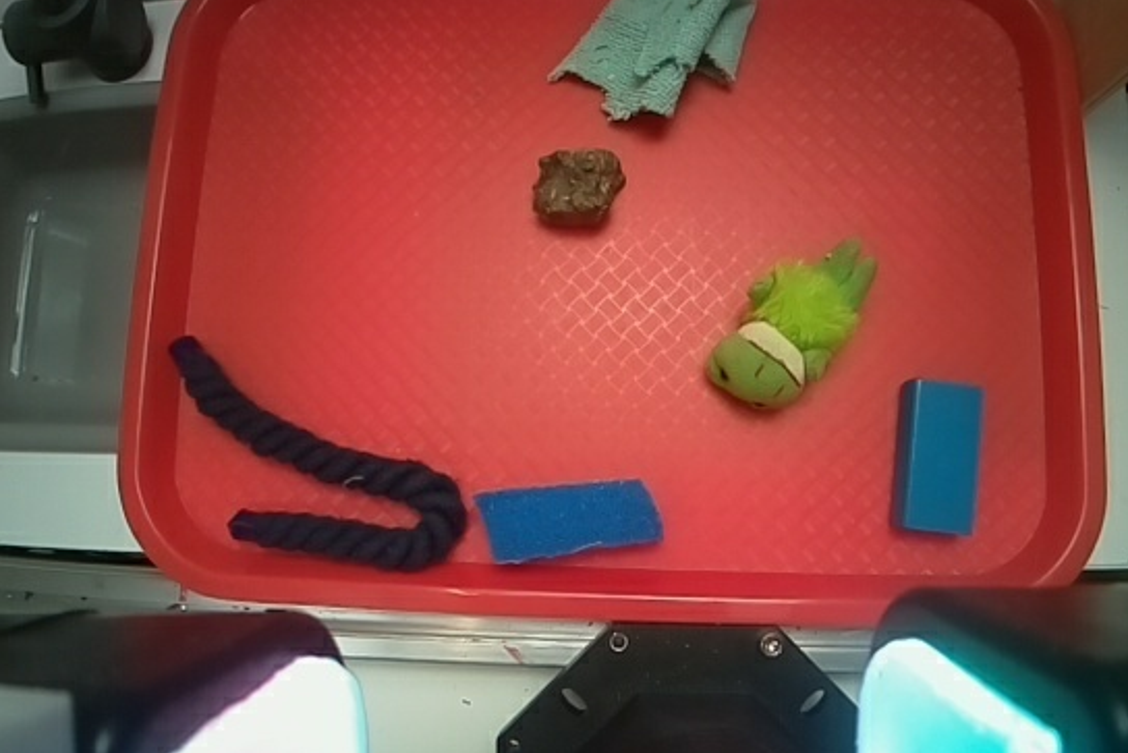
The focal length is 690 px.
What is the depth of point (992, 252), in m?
0.295
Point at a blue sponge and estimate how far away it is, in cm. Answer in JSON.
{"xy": [567, 517], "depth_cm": 27.4}
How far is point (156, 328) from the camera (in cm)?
28.7
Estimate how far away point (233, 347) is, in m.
0.296
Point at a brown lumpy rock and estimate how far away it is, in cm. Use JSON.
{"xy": [579, 183], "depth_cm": 28.6}
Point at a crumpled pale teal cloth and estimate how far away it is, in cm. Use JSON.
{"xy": [664, 21], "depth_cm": 29.1}
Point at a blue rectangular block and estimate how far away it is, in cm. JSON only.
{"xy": [938, 453], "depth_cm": 27.7}
